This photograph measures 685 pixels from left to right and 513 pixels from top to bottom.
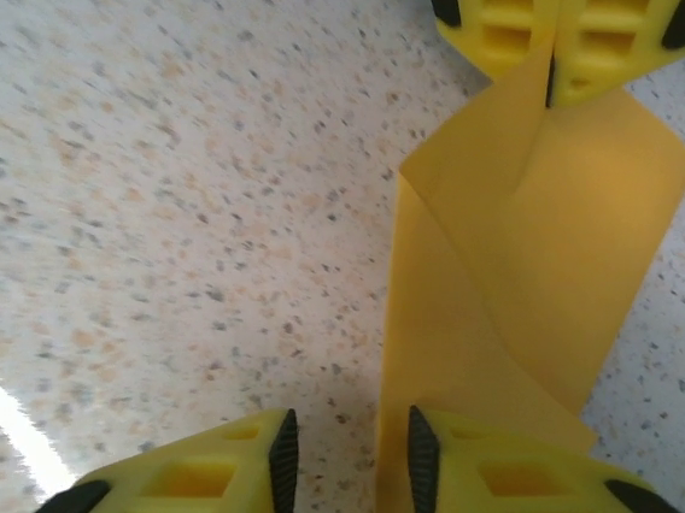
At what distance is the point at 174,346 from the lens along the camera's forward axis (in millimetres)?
118

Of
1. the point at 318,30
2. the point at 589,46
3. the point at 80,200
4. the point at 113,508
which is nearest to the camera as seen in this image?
the point at 113,508

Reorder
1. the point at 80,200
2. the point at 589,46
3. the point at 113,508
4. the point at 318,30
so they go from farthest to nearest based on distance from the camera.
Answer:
the point at 318,30 > the point at 80,200 > the point at 589,46 > the point at 113,508

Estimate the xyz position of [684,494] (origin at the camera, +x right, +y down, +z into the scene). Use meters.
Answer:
(0.098, 0.069, 0.134)

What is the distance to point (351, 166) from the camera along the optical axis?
137mm

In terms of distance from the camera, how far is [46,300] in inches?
4.54

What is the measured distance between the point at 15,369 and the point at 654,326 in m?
0.177

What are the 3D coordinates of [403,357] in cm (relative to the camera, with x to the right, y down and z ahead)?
(1.6, 2.7, 12.7)

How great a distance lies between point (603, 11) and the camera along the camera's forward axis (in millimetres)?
88

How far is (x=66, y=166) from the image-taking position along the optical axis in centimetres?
12.3

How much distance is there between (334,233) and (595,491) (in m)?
0.088

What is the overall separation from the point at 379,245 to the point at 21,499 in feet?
0.344

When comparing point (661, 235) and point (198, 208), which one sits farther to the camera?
point (661, 235)

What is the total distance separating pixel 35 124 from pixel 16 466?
0.085 meters

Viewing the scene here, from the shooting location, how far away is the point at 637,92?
0.529ft

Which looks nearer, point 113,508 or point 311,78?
point 113,508

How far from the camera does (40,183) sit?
12.1cm

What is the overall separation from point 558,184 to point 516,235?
0.074 ft

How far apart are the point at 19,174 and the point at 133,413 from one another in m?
0.068

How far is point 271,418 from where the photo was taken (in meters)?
0.084

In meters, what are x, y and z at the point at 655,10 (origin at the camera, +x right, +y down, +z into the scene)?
(0.056, -0.044, 0.083)

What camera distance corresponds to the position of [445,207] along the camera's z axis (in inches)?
5.20

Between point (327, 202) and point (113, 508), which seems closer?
point (113, 508)
